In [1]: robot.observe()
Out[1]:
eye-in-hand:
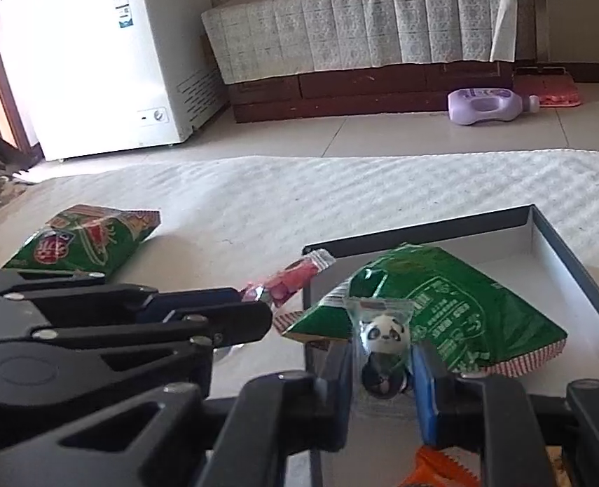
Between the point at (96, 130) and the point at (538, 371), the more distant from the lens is the point at (96, 130).
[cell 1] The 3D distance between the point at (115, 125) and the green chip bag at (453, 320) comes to 2.16 m.
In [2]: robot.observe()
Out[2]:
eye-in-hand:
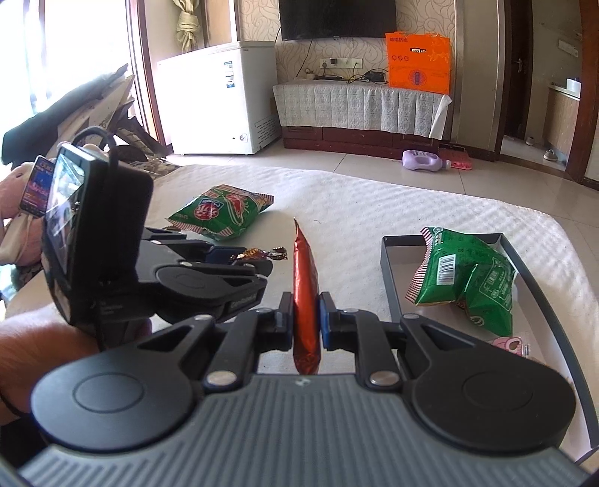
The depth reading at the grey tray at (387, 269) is 0.28 m.
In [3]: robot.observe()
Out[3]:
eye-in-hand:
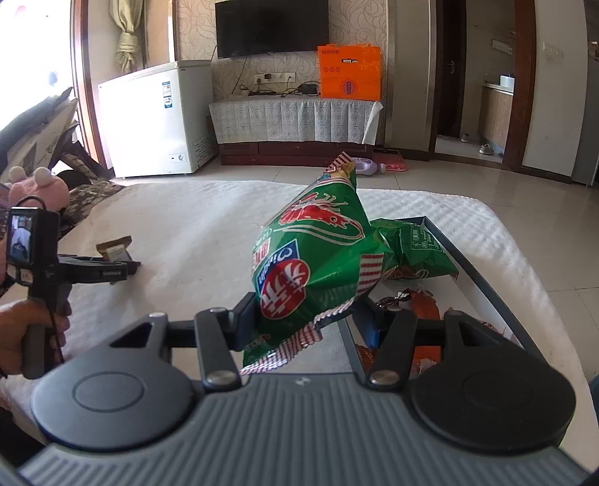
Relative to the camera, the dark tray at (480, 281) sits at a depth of 0.27 m.
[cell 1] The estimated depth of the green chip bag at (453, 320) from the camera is 0.23 m.
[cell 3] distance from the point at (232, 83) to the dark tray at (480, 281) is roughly 2.40 m
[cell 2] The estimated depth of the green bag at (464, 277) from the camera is 0.22 m.
